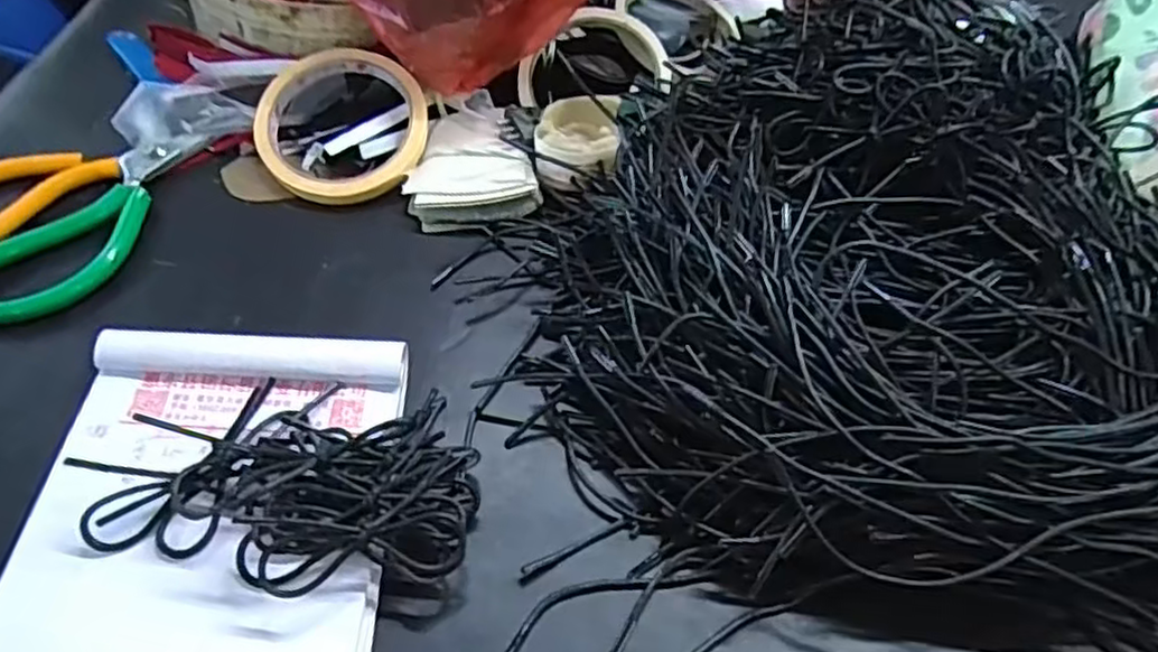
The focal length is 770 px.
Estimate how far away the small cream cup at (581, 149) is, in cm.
42.6
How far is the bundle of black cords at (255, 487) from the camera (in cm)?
30.5
